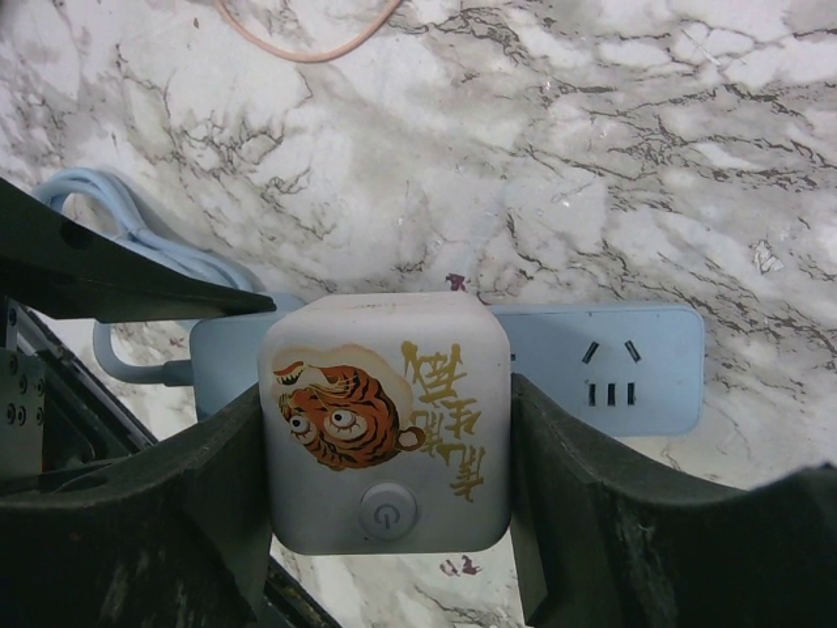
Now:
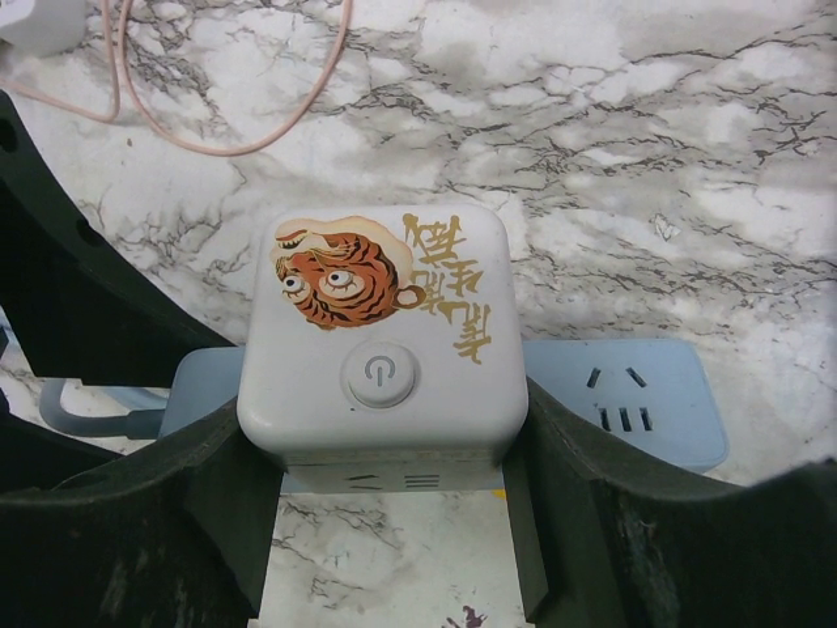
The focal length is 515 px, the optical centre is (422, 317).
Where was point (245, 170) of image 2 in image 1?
[312, 82]
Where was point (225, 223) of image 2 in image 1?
[287, 138]
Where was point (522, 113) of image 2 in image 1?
[634, 77]
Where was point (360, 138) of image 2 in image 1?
[439, 69]
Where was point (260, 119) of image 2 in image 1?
[334, 23]
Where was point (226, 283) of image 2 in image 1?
[283, 204]
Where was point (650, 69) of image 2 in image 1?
[816, 50]
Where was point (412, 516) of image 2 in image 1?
hidden
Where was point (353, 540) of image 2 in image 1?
hidden
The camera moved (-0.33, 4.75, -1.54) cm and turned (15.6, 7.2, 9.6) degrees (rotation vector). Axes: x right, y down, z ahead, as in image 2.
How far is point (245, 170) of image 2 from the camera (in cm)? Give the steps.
Same point in image 1: (312, 82)
Lens distortion: small
With the camera's turn undone = (312, 82) rotated by (-15.6, -7.2, -9.6) degrees = (228, 255)
Shift in y = 255 - 170 = 85 px
Pixels from centre = 255 - 317 = -62 px
Depth = (focal length * move down - pixels from centre * move ahead) / shift = (515 * 4.75 - (-62) * (-1.54)) / 85 = (2446.25 - 95.48) / 85 = 2350.77 / 85 = 27.7 cm
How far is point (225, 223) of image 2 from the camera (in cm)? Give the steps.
Same point in image 1: (287, 138)
Lens distortion: small
With the camera's turn undone = (287, 138) rotated by (-15.6, -7.2, -9.6) degrees = (207, 310)
Shift in y = 310 - 223 = 87 px
Pixels from centre = 310 - 317 = -7 px
Depth = (focal length * move down - pixels from centre * move ahead) / shift = (515 * 4.75 - (-7) * (-1.54)) / 87 = (2446.25 - 10.78) / 87 = 2435.47 / 87 = 28.0 cm
